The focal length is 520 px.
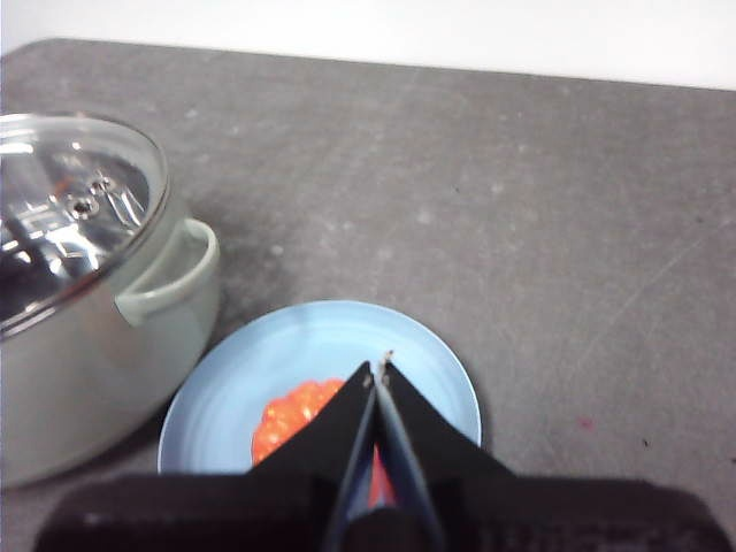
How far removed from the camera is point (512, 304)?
1.386 feet

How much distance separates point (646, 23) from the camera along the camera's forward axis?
635 millimetres

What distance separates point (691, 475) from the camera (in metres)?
0.32

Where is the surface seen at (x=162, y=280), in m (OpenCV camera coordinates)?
(-0.125, 0.003, 0.304)

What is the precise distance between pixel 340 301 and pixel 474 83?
17.46 inches

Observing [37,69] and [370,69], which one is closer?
[370,69]

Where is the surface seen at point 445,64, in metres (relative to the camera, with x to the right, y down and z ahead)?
(0.098, -0.300, 0.745)

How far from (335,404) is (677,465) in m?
0.31

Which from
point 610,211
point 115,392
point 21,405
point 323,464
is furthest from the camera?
point 610,211

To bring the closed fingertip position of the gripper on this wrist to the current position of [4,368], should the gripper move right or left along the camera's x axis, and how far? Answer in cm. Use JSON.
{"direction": "left", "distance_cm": 17.9}

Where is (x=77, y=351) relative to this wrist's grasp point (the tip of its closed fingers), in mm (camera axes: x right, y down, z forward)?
(-156, 14, 138)

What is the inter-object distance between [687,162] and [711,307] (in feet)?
0.68

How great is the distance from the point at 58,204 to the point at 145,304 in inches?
7.77

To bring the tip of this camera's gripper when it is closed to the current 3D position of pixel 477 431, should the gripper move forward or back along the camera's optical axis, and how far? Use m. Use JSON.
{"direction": "forward", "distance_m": 0.186}

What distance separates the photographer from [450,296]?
432 mm

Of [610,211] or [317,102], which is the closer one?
[610,211]

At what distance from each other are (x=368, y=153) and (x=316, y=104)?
0.14m

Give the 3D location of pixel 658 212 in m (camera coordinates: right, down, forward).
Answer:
(0.266, -0.059, 0.493)

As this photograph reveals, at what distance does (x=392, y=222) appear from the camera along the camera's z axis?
502 mm

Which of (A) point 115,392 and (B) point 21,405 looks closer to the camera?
(B) point 21,405

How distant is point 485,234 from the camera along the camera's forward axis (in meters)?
0.48

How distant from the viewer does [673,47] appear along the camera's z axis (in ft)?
2.11

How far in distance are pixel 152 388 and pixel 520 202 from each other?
0.37 meters

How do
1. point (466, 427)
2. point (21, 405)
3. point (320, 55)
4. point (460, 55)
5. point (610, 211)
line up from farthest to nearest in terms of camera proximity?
point (320, 55) → point (460, 55) → point (610, 211) → point (466, 427) → point (21, 405)

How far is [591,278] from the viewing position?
43.7 centimetres

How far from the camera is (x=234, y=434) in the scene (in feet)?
1.16

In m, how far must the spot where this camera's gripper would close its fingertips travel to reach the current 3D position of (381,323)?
0.26
